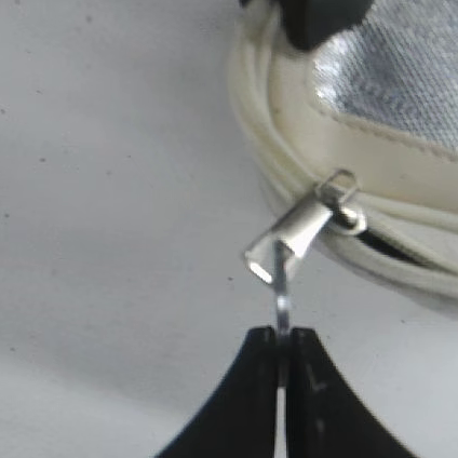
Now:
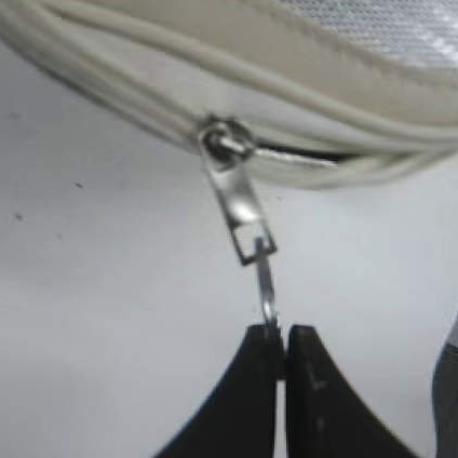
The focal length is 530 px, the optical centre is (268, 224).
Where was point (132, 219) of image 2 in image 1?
hidden
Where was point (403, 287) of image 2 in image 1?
out of view
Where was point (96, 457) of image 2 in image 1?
out of view
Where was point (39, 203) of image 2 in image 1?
hidden
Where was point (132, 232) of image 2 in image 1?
hidden
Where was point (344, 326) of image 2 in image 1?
out of view
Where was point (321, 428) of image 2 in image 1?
on the gripper
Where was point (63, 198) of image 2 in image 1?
hidden
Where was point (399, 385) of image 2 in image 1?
out of view
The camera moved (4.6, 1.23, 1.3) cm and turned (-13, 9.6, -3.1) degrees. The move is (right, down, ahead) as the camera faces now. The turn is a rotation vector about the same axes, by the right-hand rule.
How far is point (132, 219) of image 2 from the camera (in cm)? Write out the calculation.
Same point in image 1: hidden, so can't triangulate
Depth by eye ≈ 24.0 cm
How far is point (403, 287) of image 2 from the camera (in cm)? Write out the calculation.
Same point in image 1: out of view, so can't triangulate
Depth by eye ≈ 26.1 cm
